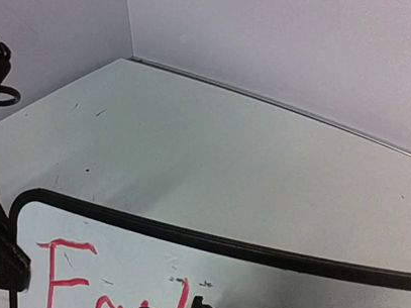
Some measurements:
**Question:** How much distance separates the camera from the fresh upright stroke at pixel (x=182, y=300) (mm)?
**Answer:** 129 millimeters

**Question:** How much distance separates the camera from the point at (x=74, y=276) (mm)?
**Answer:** 141 millimeters

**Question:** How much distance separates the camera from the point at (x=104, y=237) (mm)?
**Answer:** 135 millimeters

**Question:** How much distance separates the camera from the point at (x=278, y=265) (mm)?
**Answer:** 119 millimeters

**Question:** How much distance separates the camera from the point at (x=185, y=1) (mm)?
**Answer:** 629 millimeters

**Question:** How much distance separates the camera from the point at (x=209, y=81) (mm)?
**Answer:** 698 millimeters

